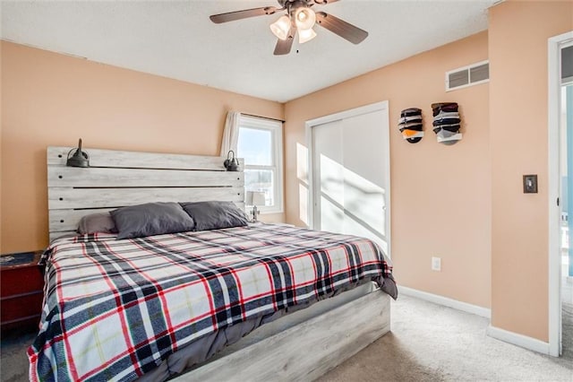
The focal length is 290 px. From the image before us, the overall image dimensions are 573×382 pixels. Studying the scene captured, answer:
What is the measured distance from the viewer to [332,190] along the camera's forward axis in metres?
4.03

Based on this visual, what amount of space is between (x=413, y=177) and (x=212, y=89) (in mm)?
2741

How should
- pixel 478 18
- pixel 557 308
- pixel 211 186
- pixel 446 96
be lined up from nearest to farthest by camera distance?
pixel 557 308 → pixel 478 18 → pixel 446 96 → pixel 211 186

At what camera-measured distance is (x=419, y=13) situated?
7.52 ft

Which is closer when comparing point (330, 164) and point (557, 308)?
point (557, 308)

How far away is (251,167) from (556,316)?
3538mm

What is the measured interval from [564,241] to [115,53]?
5265 mm

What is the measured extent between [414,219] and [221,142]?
2.58m

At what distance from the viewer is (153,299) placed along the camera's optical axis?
122cm

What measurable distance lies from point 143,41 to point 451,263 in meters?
3.53

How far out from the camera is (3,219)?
257cm

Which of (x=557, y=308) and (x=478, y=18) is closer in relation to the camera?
(x=557, y=308)

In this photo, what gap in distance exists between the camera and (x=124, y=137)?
3227 mm

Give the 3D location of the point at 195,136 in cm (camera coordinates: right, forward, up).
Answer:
(-117, 375, 69)

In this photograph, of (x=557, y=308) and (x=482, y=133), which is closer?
(x=557, y=308)

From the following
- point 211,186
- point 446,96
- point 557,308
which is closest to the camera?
point 557,308

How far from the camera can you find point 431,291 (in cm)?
295

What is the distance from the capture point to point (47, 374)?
3.39 ft

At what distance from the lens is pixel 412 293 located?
3100mm

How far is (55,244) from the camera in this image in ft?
7.45

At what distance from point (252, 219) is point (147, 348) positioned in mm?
2681

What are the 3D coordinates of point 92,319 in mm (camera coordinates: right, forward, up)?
(-727, 1097, -482)

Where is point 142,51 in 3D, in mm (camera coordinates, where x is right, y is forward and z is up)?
(-1393, 2836, 1350)
